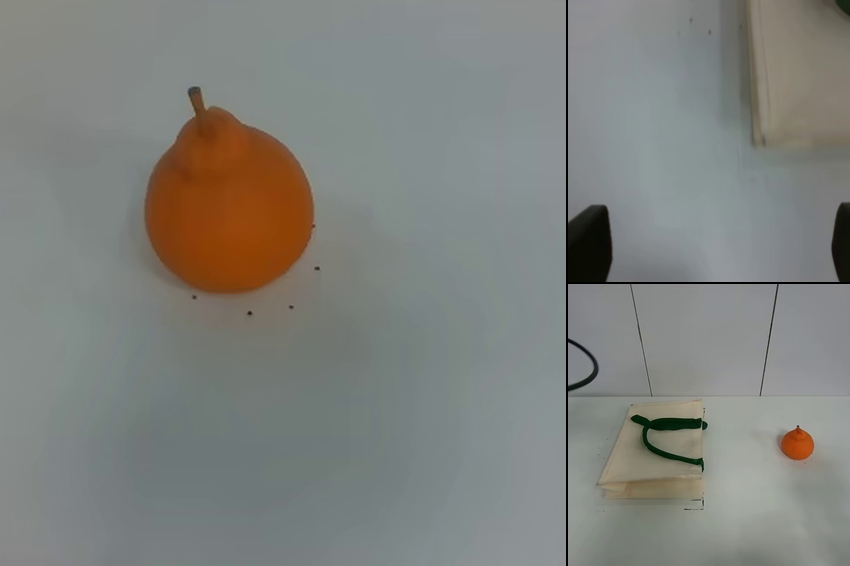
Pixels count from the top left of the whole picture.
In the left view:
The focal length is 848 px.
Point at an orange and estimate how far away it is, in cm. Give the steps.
Location: (228, 204)
Endpoints: (157, 163), (299, 256)
Apparent span = √((299 − 157)² + (256 − 163)²) = 170 px
Real span ≈ 8.7 cm
Distance from the camera = focal length × real span ÷ apparent span = 848 × 8.7 ÷ 170 = 43.4 cm
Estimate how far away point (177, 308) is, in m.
0.452
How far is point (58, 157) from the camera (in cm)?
52.9
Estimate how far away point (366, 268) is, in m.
0.472
